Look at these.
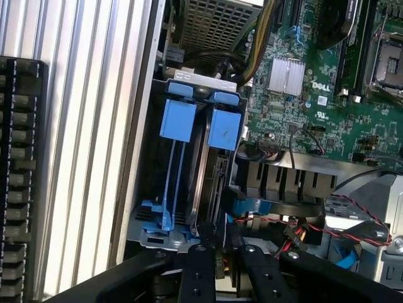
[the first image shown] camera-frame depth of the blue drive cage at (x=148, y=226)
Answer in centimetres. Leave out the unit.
19.8
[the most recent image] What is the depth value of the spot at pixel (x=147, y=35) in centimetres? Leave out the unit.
15.3
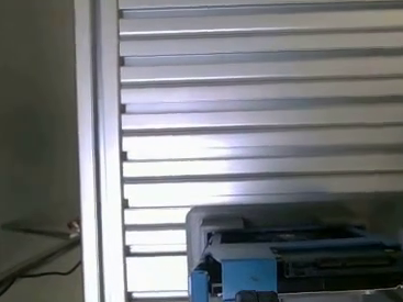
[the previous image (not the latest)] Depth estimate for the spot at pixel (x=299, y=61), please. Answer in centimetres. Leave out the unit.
31.7
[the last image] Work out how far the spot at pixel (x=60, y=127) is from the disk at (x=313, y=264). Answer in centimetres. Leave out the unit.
111.6
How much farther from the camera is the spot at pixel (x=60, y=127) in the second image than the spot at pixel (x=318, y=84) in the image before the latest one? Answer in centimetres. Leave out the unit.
88.9
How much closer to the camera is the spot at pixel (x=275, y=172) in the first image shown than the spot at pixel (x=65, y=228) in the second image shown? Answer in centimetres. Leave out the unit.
96.3
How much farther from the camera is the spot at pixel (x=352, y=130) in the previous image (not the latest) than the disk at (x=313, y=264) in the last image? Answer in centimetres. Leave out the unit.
13.9
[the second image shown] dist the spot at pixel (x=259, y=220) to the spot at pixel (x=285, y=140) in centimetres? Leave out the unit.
7.0
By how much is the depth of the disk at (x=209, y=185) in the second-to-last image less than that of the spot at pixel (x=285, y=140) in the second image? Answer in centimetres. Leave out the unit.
17.5
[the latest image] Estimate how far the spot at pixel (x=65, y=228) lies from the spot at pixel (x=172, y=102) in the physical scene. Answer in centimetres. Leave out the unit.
94.9
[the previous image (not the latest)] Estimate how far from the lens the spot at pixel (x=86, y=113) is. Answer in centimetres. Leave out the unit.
31.5
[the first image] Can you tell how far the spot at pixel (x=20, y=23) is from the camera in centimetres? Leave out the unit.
29.7
